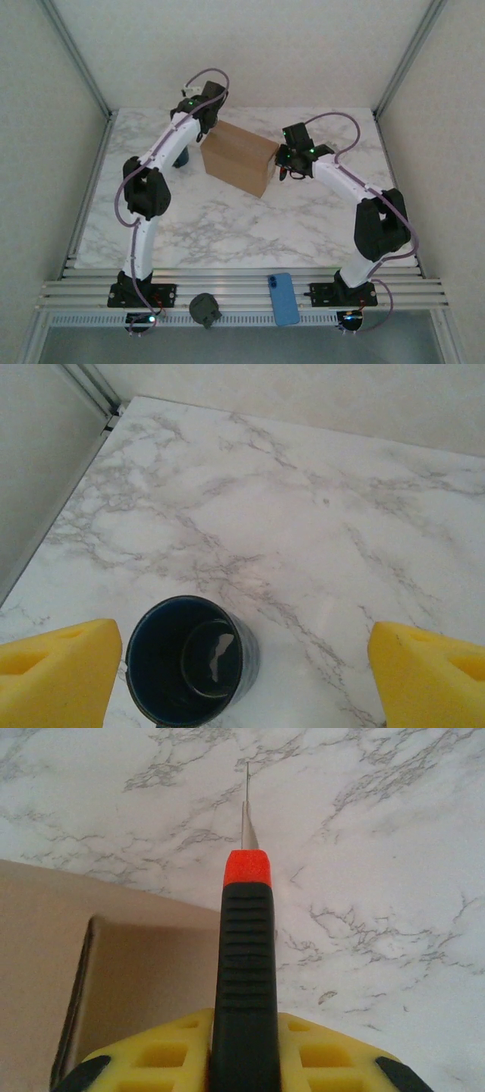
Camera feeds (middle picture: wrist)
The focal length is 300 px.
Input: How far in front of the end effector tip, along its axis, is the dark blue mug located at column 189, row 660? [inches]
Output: Approximately 4.9 in.
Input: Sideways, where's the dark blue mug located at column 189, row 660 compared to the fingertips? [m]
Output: Left 0.053 m.
